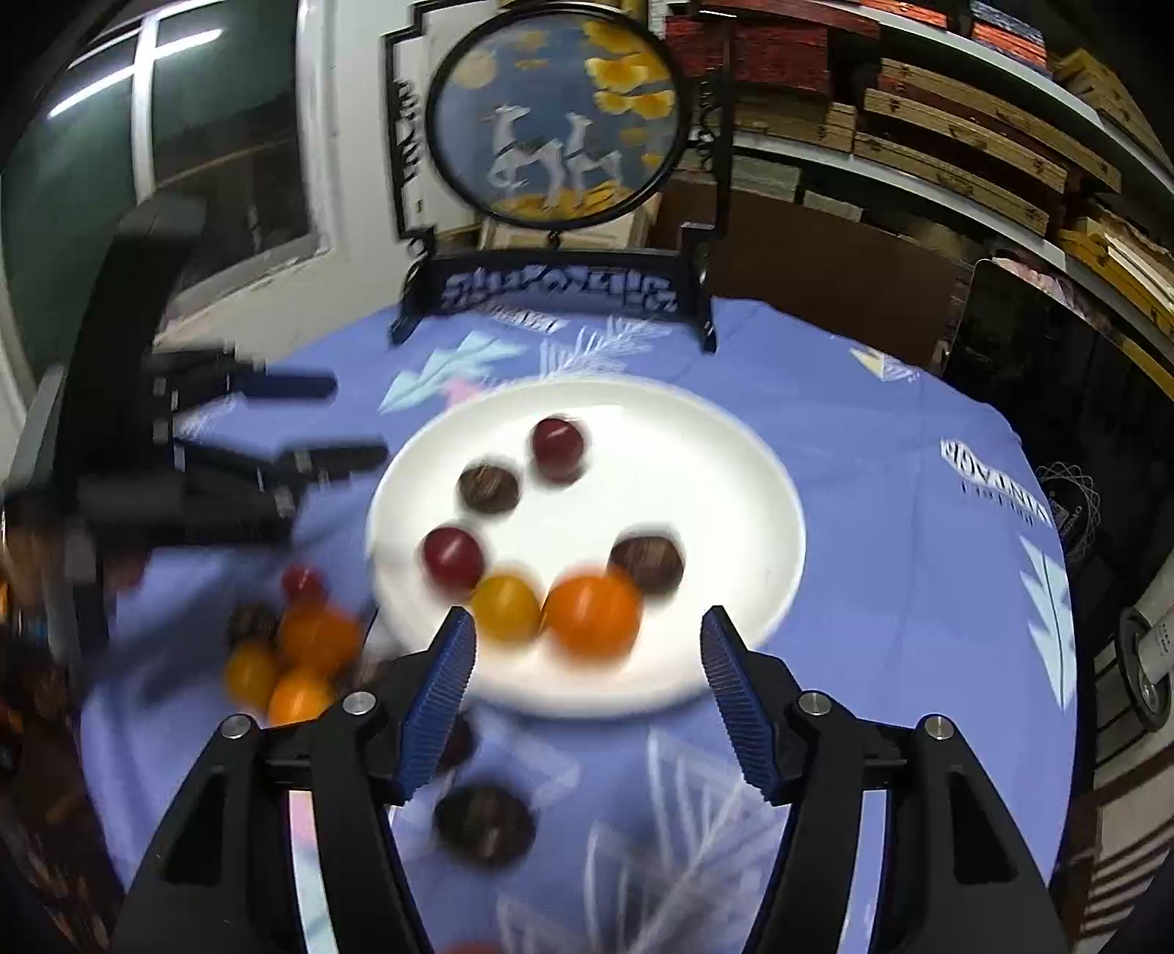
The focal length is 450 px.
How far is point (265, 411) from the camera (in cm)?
38.6
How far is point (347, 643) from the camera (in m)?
0.19
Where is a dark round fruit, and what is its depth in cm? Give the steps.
Pixel: (556, 442)
Edges: (558, 417), (558, 481)
Span in the image = 481 - 417 = 64 px
Actual span ~ 4.2 cm
Depth = focal length * actual span / span in the image = 450 * 4.2 / 64 = 29.5 cm
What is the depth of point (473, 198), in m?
0.44
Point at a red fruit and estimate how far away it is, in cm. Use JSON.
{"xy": [454, 561], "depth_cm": 21.4}
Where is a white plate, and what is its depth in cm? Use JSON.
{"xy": [670, 459], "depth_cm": 32.0}
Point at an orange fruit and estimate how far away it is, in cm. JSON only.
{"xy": [299, 697], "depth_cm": 16.3}
